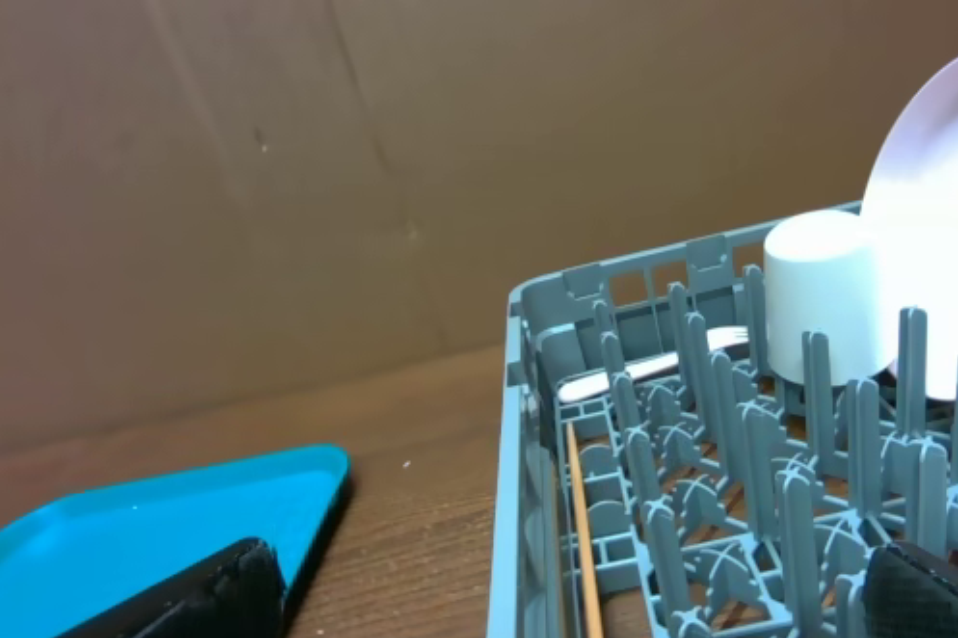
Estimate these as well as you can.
What's the along-axis gap between the gripper tips and the chopstick?
(A) 28.3 cm
(B) 53.0 cm
(C) 99.0 cm
(D) 15.2 cm
Answer: A
left/right distance from the fingertips to the fork
(A) right: 11.9 cm
(B) left: 11.9 cm
Answer: A
What is the forward (approach-axis) distance from the jaw tips to the fork?
(A) 17.7 cm
(B) 37.4 cm
(C) 8.3 cm
Answer: B
